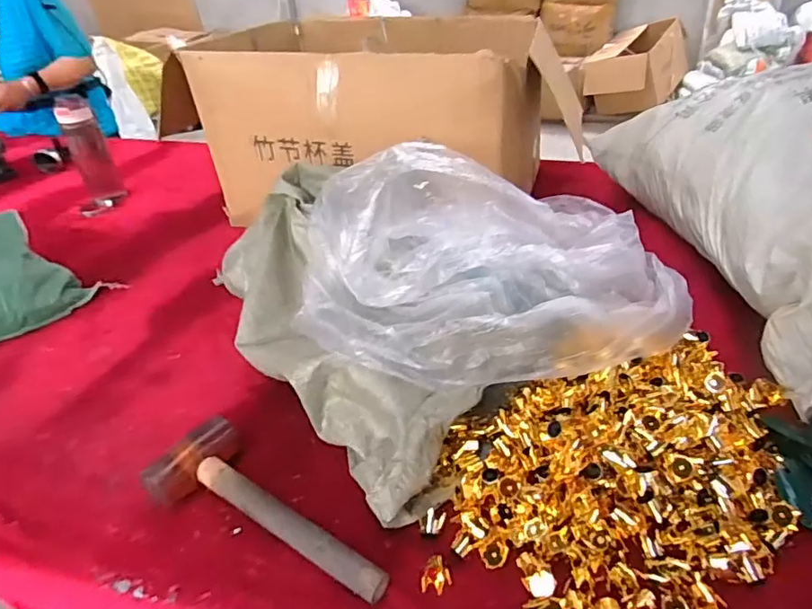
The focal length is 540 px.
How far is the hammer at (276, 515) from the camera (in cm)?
57.2
